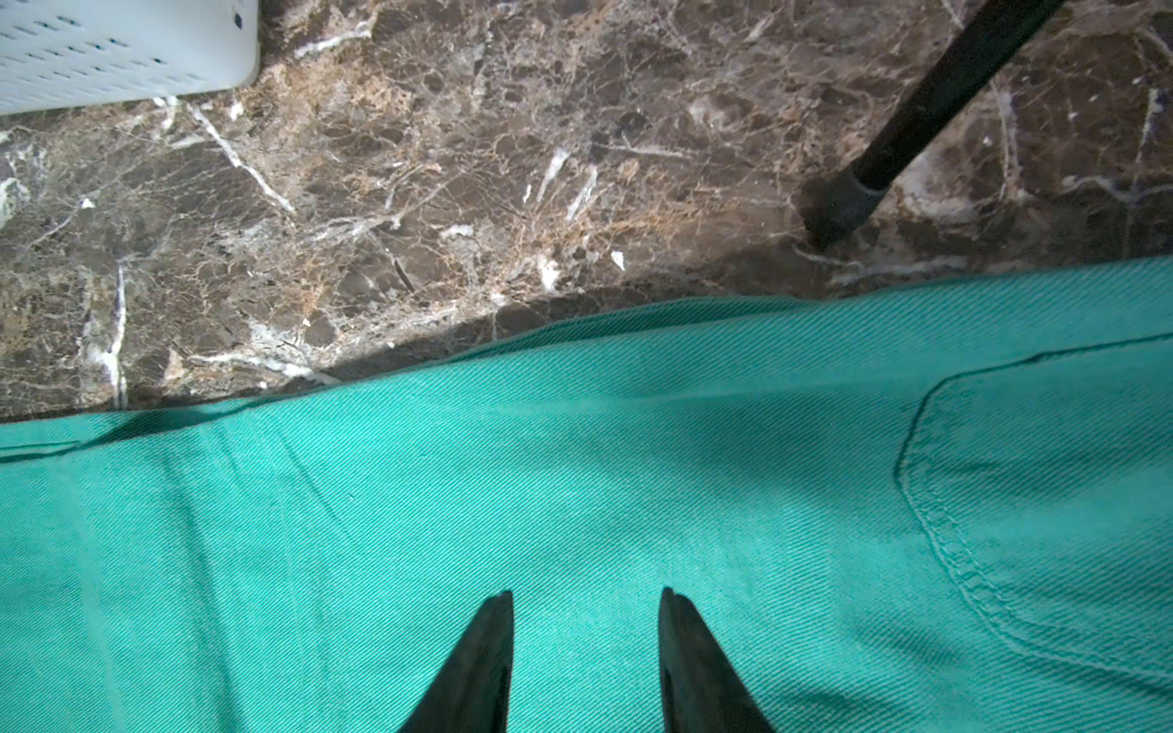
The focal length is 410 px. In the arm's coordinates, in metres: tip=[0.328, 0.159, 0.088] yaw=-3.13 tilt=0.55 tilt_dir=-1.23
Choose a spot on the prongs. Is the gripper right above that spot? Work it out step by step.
Prongs: at (479, 666)
Where the gripper would land: (616, 521)
Gap right in the image: about -0.013 m
Gap up in the image: about 0.002 m
Image right, in the arm's axes = (cos(yaw), sin(yaw)) = (cos(-3.13), sin(-3.13)) = (-1.000, -0.012)
Image up, in the arm's axes = (-sin(yaw), cos(yaw)) = (0.012, -1.000)
Move = gap right * image right + gap up * image up = -0.013 * (-1.000, -0.012) + 0.002 * (0.012, -1.000) = (0.013, -0.002) m
Goal = tip + move = (0.328, 0.159) + (0.013, -0.002) = (0.341, 0.157) m
Distance to move = sqrt(0.013^2 + (-0.002)^2) = 0.013 m
Lined up (within 0.02 m)? 0.013 < 0.02, so yes
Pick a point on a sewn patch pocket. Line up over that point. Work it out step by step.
Sewn patch pocket: at (1048, 507)
Where the gripper would land: (616, 521)
Gap right in the image: about 0.136 m
Gap up in the image: about 0.014 m
Image right, in the arm's axes = (cos(yaw), sin(yaw)) = (cos(-3.13), sin(-3.13)) = (-1.000, -0.012)
Image up, in the arm's axes = (-sin(yaw), cos(yaw)) = (0.012, -1.000)
Move = gap right * image right + gap up * image up = 0.136 * (-1.000, -0.012) + 0.014 * (0.012, -1.000) = (-0.136, -0.016) m
Goal = tip + move = (0.328, 0.159) + (-0.136, -0.016) = (0.192, 0.143) m
Distance to move = sqrt((-0.136)^2 + (-0.016)^2) = 0.137 m
Lined up already (within 0.02 m)? 0.137 >= 0.02, so no
